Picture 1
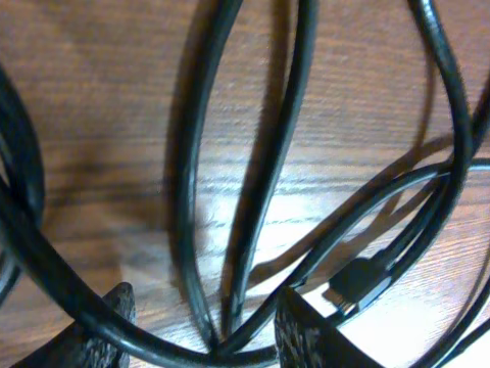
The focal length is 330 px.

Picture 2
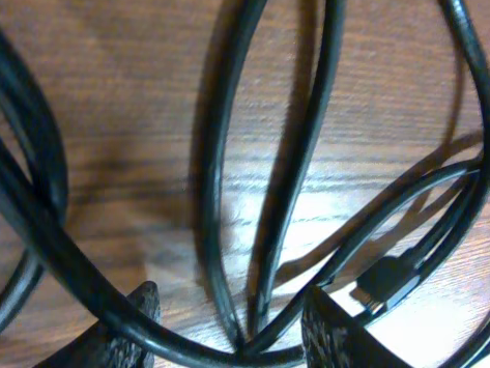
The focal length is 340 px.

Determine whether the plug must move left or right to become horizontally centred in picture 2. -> Left
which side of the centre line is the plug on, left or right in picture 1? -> Right
